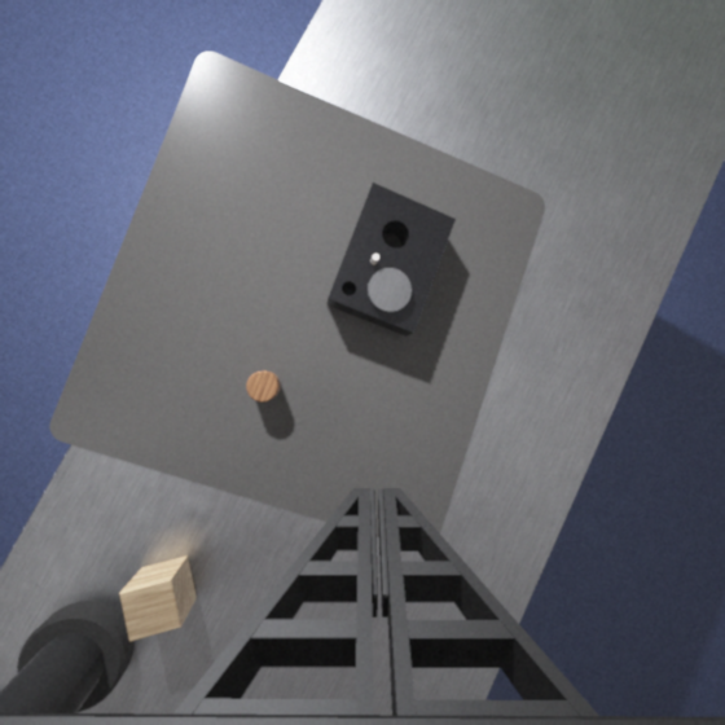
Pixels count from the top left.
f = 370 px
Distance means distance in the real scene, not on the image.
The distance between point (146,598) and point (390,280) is 359mm.
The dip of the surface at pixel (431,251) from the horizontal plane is 0 deg.
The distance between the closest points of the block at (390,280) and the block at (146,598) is 288mm.
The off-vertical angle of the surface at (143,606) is 90 deg.
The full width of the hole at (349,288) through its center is 14mm.
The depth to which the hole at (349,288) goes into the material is 28mm.
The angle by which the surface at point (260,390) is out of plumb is 90 deg.
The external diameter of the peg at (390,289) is 42mm.
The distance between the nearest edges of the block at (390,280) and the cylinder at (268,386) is 91mm.
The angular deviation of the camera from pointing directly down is 7 deg.
